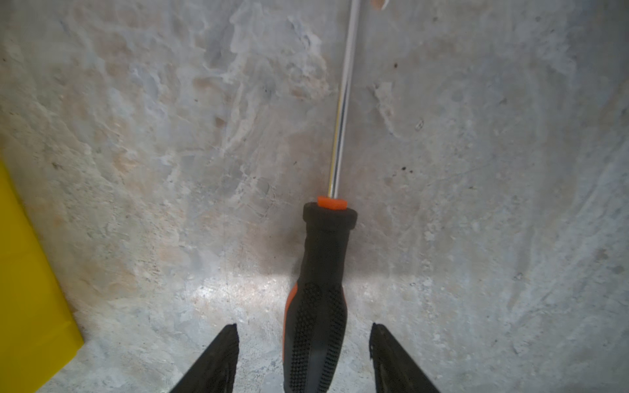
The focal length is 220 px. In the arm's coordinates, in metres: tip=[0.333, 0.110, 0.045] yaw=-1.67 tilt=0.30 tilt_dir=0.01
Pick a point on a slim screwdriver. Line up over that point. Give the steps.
Slim screwdriver: pixel (319, 306)
Spot straight below the gripper: (309, 326)
Gap right in the image ≈ 0.004 m
Gap up in the image ≈ 0.007 m
Image right, in the arm's axes = (cos(yaw), sin(yaw)) = (cos(-1.67), sin(-1.67)) = (-0.099, -0.995)
Image up, in the arm's axes = (-sin(yaw), cos(yaw)) = (0.995, -0.099)
Move = gap right * image right + gap up * image up = 0.004 * (-0.099, -0.995) + 0.007 * (0.995, -0.099) = (0.007, -0.005) m
Goal = tip + move = (0.333, 0.110) + (0.007, -0.005) = (0.340, 0.105) m
Distance to move = sqrt(0.007^2 + (-0.005)^2) = 0.009 m
Lined up before the move (within 0.02 m)? 0.009 < 0.02, so yes
